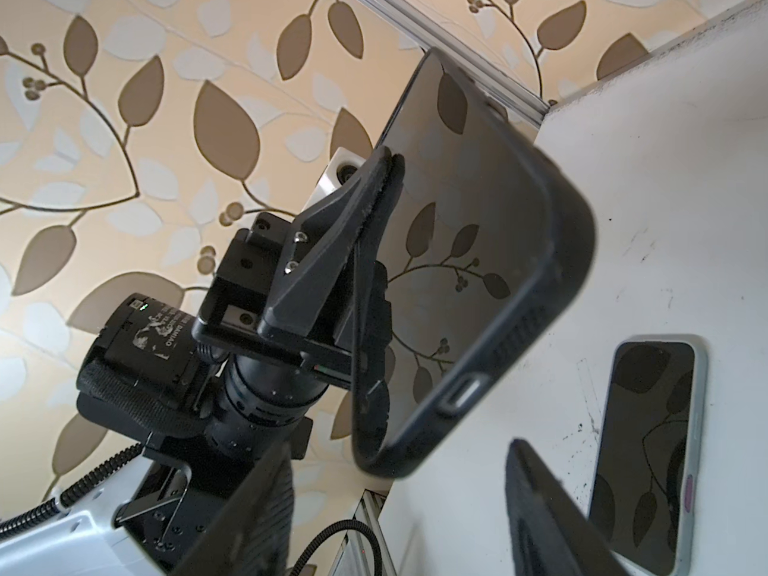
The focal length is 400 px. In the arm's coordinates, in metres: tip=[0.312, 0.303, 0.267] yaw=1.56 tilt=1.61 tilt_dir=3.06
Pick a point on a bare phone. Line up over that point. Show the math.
Bare phone: pixel (648, 457)
Spot straight below the gripper: (394, 464)
Offset right in the image ≈ -0.044 m, after correcting for the viewing angle (in raw pixels, the point is right of the landing spot)
Offset up in the image ≈ 0.143 m
Image right, in the arm's axes = (cos(yaw), sin(yaw)) = (cos(1.56), sin(1.56)) = (0.011, 1.000)
Image up, in the arm's axes = (-sin(yaw), cos(yaw)) = (-1.000, 0.011)
Move = offset right × image right + offset up × image up = -0.044 × (0.011, 1.000) + 0.143 × (-1.000, 0.011) = (-0.143, -0.042) m
Target = tip + move = (0.312, 0.303) + (-0.143, -0.042) = (0.169, 0.261) m
Length of the move = √((-0.143)² + (-0.042)²) = 0.149 m
Lined up already (within 0.02 m)? 0.149 ≥ 0.02, so no
